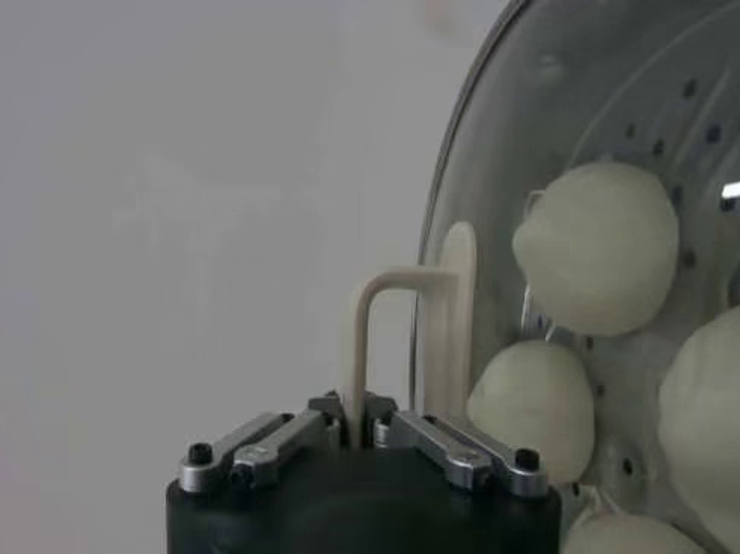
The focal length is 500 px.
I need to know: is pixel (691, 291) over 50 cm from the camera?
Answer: no
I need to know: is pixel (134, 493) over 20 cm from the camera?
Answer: yes
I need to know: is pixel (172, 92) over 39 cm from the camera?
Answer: yes
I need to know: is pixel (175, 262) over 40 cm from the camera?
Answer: yes
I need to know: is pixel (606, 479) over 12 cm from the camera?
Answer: yes
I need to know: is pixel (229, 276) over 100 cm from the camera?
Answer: no
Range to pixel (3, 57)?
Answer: 47.6 cm
